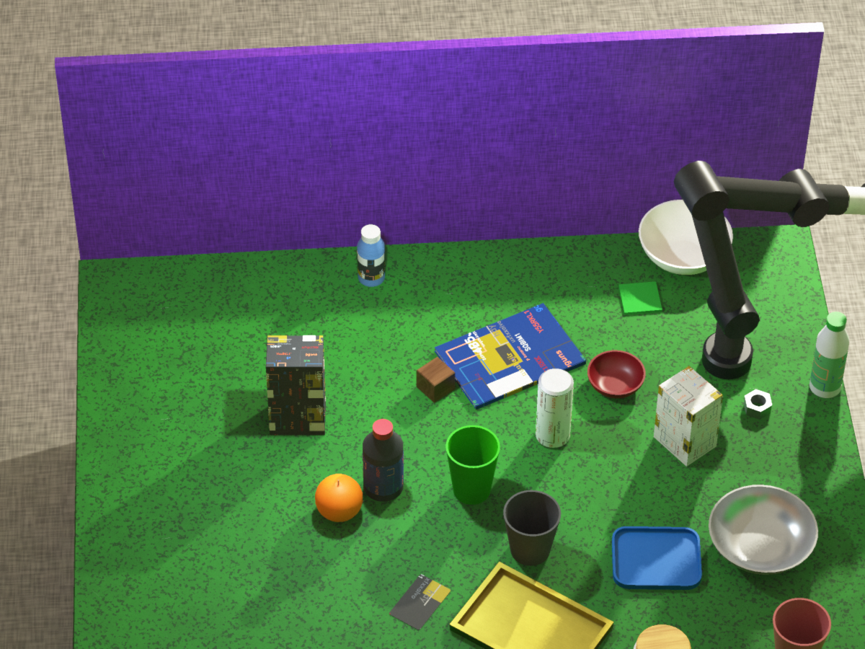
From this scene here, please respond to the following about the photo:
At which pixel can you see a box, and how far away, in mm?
(688, 415), 4214 mm

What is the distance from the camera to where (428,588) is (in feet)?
13.60

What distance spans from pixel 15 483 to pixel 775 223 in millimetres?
1438

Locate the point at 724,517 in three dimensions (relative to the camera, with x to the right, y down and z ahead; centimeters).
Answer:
(43.7, 28.9, 420.8)

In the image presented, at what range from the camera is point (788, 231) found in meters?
4.62

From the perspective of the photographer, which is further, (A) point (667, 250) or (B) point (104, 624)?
(A) point (667, 250)

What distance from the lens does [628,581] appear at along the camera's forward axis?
4.15m

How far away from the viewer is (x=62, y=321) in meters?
5.32

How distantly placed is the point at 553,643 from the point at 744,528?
360 millimetres

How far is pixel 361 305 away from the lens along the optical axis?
450.8 cm

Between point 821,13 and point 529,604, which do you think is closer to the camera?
point 529,604

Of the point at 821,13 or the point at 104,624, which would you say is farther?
the point at 821,13

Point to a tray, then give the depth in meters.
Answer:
[527,616], 4.109 meters

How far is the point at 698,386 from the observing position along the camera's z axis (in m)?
4.24

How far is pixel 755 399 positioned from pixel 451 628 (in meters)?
0.64

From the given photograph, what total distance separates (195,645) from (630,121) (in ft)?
3.82

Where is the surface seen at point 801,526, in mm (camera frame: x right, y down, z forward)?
(551, 302, 4199)

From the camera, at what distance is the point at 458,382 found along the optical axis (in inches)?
173.24

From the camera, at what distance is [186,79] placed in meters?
4.46
